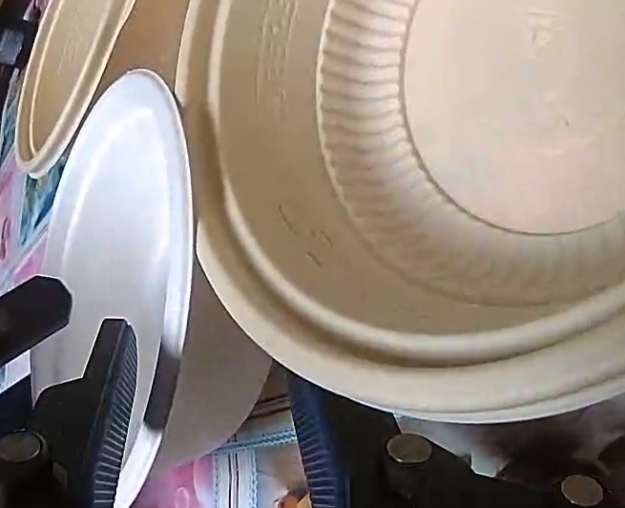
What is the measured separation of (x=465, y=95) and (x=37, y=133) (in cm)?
22.6

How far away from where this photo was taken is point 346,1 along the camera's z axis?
0.142 metres

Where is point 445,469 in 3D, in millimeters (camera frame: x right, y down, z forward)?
(20, 31, 80)

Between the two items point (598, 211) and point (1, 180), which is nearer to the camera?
point (598, 211)

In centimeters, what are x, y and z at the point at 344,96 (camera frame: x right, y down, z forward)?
(0.8, -3.7, 13.8)

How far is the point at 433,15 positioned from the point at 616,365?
0.108m

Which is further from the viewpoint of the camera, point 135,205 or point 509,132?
point 135,205

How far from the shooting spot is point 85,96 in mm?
196

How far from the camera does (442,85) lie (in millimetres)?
131

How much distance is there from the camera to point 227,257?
0.106 metres

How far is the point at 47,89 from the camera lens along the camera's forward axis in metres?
0.288

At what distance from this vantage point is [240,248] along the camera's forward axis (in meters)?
0.107

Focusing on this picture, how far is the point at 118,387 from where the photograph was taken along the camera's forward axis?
101 millimetres

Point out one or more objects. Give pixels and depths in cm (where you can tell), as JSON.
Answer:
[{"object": "large beige bowl", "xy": [550, 33], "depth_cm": 11.0}, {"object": "small beige bowl", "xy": [77, 43]}]

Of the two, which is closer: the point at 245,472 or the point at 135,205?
the point at 245,472

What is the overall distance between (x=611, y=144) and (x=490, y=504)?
65mm

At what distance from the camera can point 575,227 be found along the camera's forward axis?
0.331 ft

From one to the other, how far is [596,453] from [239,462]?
106 mm
